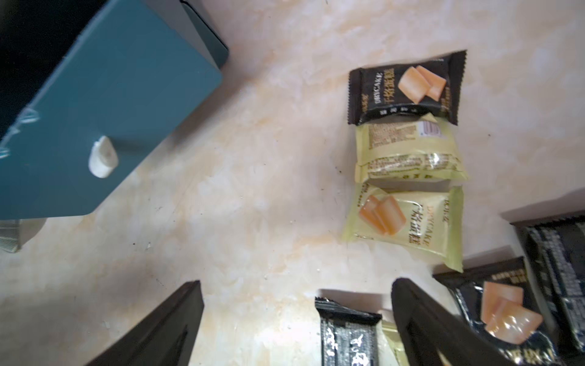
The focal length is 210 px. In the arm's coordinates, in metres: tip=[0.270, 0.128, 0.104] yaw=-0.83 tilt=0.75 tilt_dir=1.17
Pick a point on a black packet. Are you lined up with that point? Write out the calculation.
Black packet: at (348, 336)
Spot straight below the gripper: (333, 263)
Error right in the picture ~ 0.012 m
Error up in the picture ~ -0.046 m
Picture right, in the arm's axes = (cos(yaw), sin(yaw)) = (cos(-0.83), sin(-0.83)) = (0.675, -0.738)
Picture up, in the arm's axes = (-sin(yaw), cos(yaw)) = (0.738, 0.675)
Move = error right * picture right + error up * picture up = 0.012 * (0.675, -0.738) + (-0.046) * (0.738, 0.675) = (-0.026, -0.040) m
Goal = tip + move = (0.270, 0.128) + (-0.026, -0.040) = (0.244, 0.088) m
Distance to move = sqrt((-0.026)**2 + (-0.040)**2) = 0.048 m
Lined up (within 0.02 m)? 0.048 >= 0.02, so no
